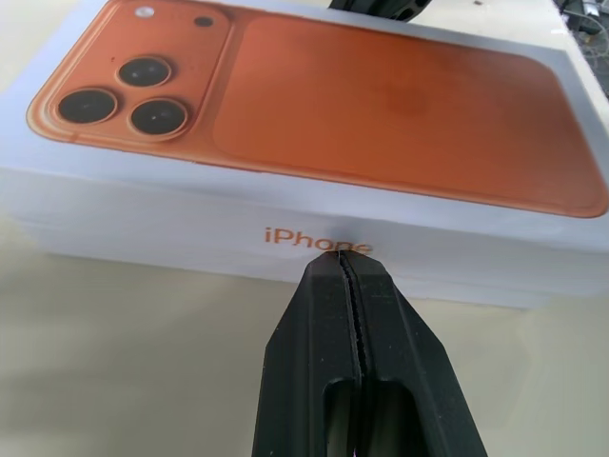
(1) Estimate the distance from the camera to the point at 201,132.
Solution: ~9.4 centimeters
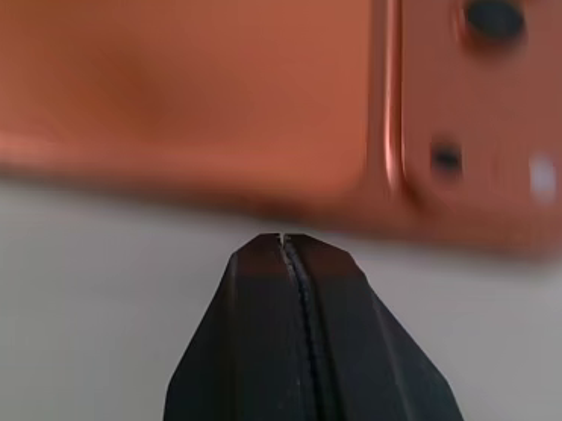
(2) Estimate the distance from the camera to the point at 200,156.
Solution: ~9.2 centimeters
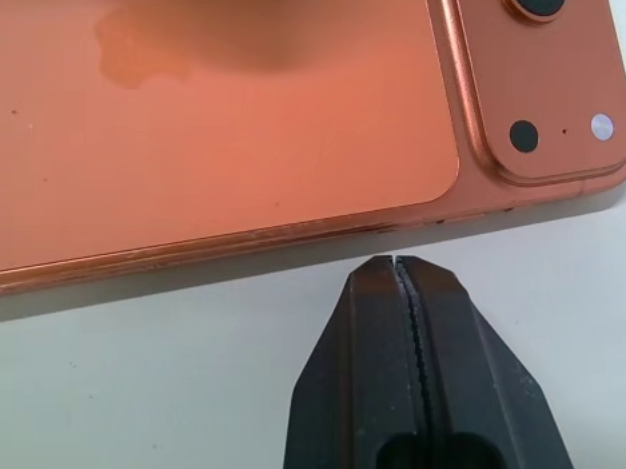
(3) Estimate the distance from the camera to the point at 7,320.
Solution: ~9.1 centimeters
